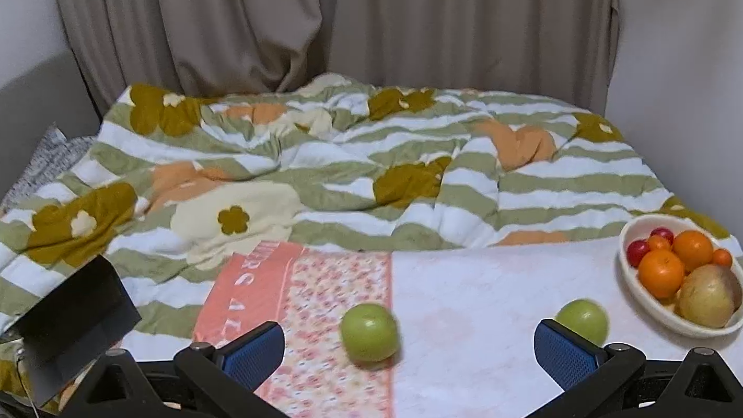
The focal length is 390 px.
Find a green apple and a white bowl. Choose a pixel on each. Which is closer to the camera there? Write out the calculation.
Green apple: at (368, 325), depth ≈ 31.7 cm
White bowl: at (638, 229), depth ≈ 44.4 cm
Compare the depths: 31.7 < 44.4
Closer to the camera: green apple
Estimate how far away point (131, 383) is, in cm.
7.1
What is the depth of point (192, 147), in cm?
88.9
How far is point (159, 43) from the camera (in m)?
1.095
